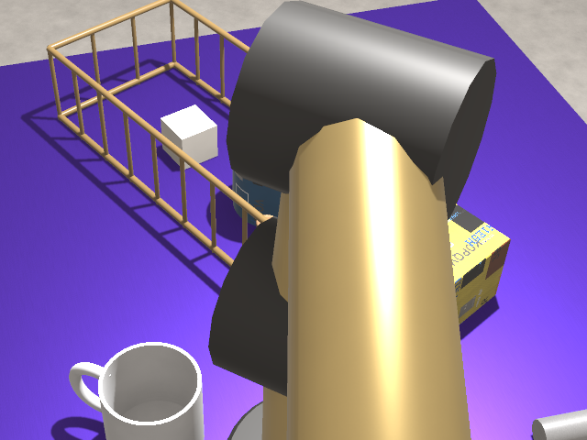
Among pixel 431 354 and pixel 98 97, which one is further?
pixel 98 97

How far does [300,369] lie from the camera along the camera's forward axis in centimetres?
43.4

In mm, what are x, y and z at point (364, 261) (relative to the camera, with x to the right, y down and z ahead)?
(33, 19, 444)

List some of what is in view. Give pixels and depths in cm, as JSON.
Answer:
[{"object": "cube", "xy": [191, 134], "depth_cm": 101.7}]

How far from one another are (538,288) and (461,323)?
0.306 feet

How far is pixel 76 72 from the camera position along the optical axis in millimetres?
999

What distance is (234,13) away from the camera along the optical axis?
2.695 m

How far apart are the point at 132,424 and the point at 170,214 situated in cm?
31.2

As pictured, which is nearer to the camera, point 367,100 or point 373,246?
point 373,246

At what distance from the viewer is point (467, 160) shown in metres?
0.559

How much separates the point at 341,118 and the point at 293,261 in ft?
0.259

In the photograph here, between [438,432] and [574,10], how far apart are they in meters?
2.581

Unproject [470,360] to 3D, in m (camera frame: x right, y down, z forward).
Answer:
(0.159, 0.126, 0.869)

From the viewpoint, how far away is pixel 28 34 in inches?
101.60

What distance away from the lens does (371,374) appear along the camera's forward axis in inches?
16.17

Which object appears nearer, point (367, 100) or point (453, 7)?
point (367, 100)

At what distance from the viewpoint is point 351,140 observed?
1.601ft

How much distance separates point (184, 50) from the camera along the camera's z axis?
1205 mm
